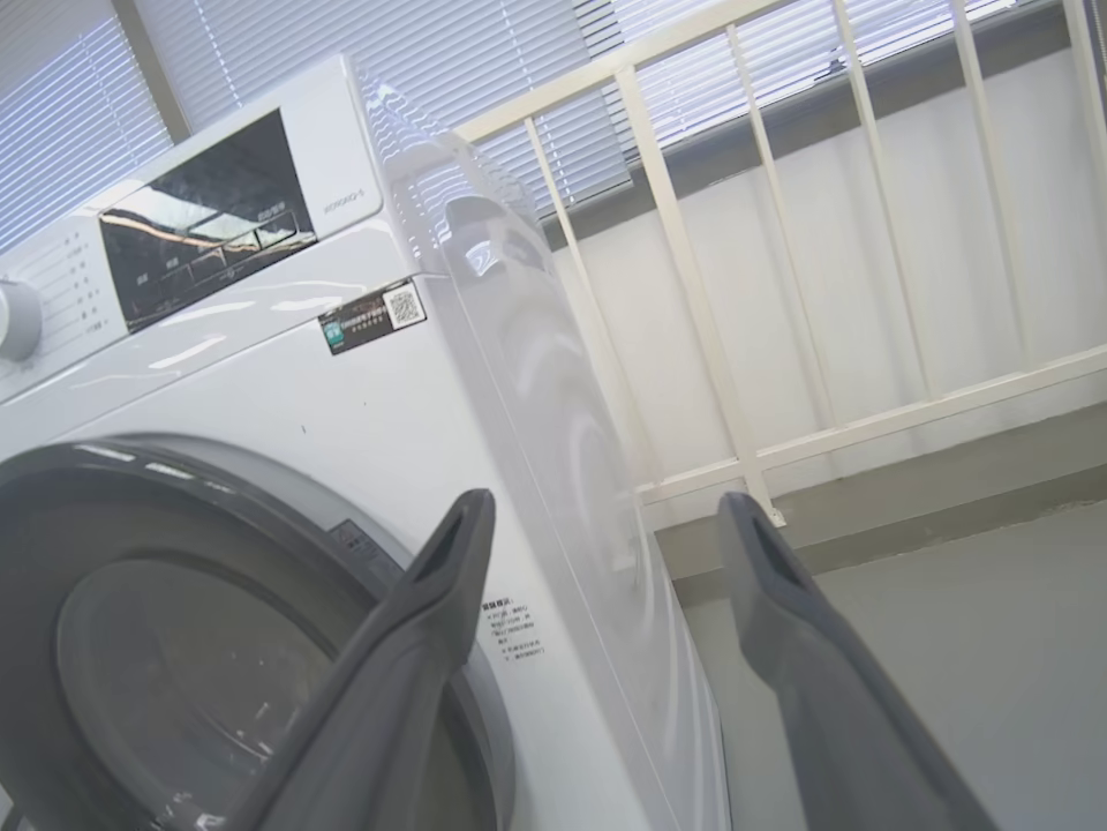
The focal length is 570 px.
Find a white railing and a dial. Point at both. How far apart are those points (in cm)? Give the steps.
White railing: at (1006, 387), depth ≈ 103.8 cm
Dial: at (5, 317), depth ≈ 37.4 cm
Offset in the image plane ≈ 117.2 cm
Depth offset = 103.8 − 37.4 = 66.4 cm
Straight-line distance = √(offset in the image plane² + depth offset²) = √(117.2² + 66.4²) = 134.7 cm
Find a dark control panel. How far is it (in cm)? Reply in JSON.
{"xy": [200, 248], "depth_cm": 34.8}
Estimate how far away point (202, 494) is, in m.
0.334
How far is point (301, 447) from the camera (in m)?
0.352
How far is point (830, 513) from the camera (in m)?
1.131
